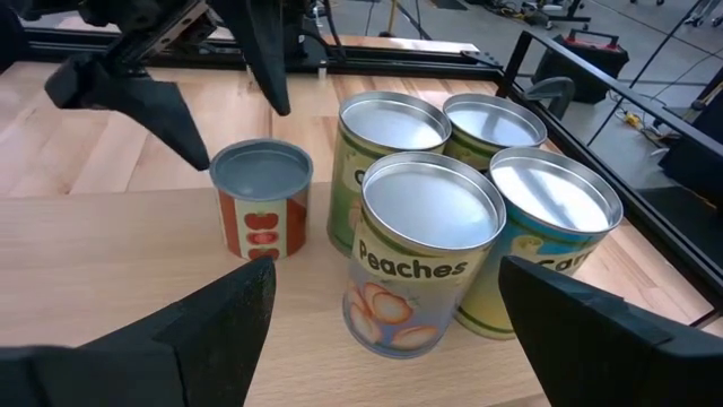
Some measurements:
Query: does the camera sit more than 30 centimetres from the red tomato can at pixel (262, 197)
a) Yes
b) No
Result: b) No
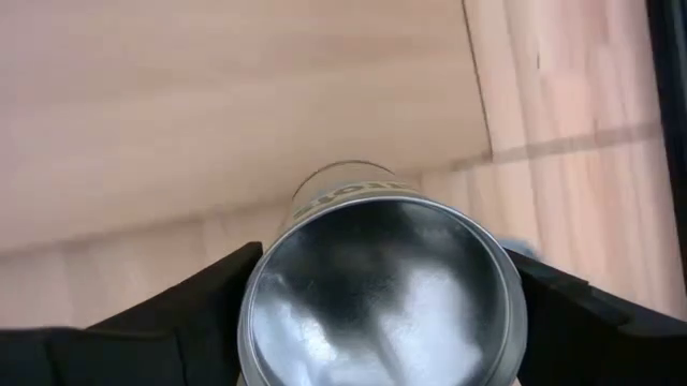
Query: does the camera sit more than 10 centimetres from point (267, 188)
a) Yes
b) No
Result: a) Yes
